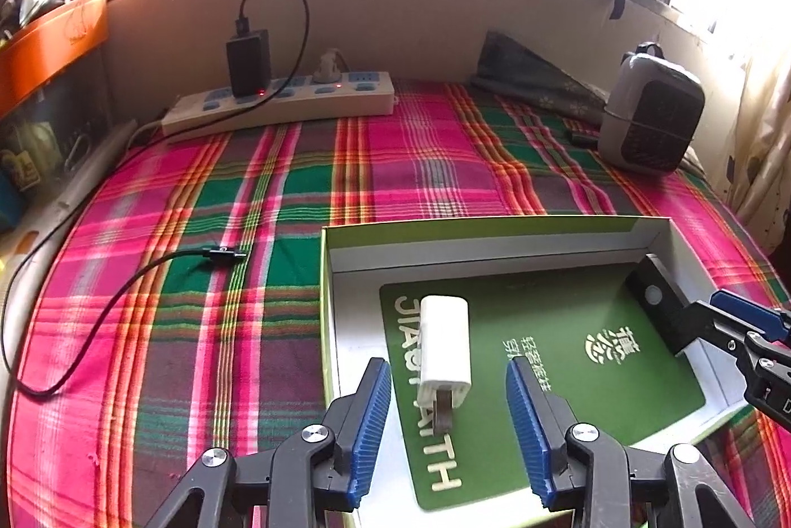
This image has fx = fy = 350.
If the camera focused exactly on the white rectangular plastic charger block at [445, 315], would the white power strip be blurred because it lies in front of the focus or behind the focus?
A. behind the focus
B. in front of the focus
A
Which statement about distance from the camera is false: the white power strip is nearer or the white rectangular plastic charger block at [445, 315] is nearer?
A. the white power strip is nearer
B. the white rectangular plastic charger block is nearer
A
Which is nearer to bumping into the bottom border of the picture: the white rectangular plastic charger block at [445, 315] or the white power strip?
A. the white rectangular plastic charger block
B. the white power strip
A
